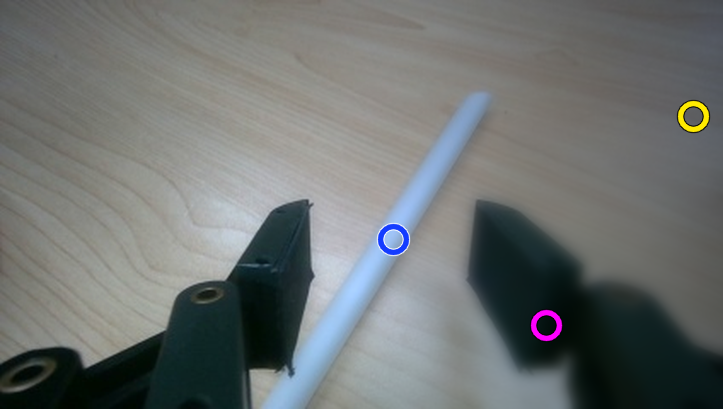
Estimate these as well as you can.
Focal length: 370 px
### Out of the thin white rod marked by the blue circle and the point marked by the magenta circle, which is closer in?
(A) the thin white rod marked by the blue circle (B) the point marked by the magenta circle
B

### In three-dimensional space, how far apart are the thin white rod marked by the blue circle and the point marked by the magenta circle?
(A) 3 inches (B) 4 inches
A

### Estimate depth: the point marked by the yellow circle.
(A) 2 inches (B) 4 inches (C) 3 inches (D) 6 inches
D

